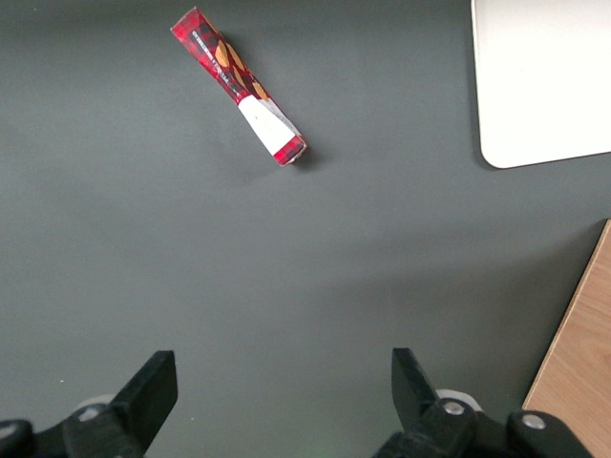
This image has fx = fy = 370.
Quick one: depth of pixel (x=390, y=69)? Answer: About 0.535 meters from the camera.
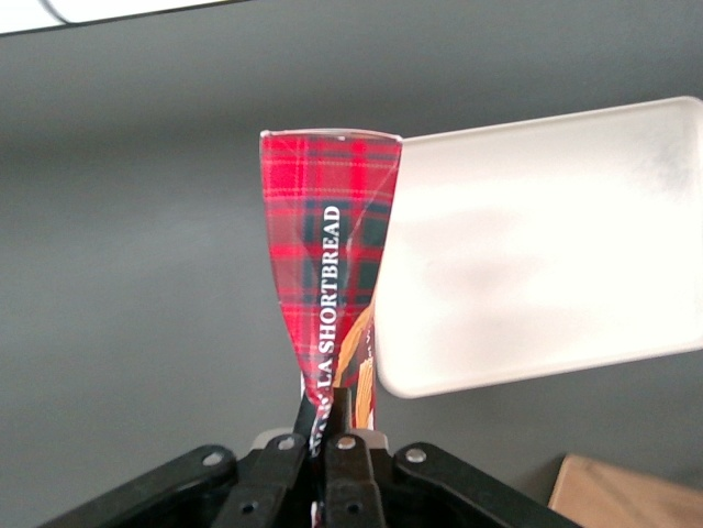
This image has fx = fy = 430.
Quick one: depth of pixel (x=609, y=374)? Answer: About 0.464 meters from the camera.
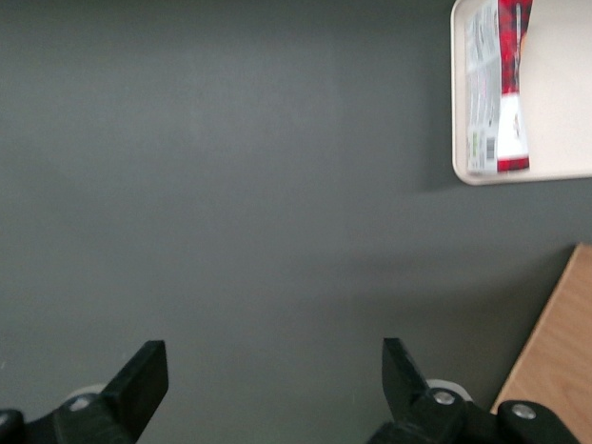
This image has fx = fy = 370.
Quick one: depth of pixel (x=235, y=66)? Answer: About 0.535 meters from the camera.
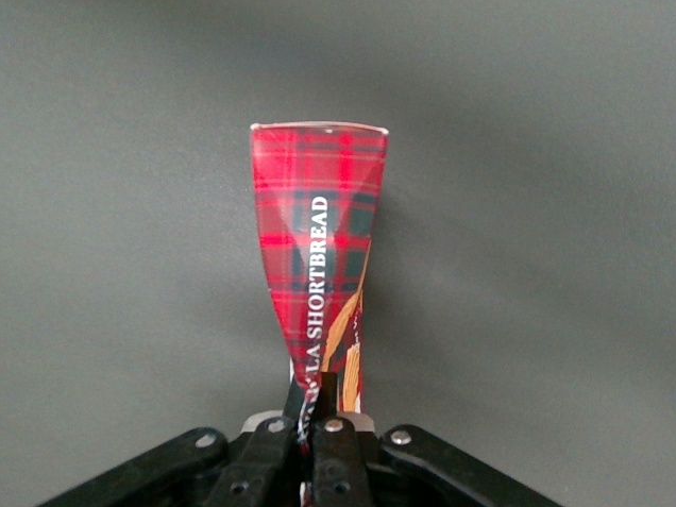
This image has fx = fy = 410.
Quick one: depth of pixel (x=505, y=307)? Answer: About 0.234 meters from the camera.
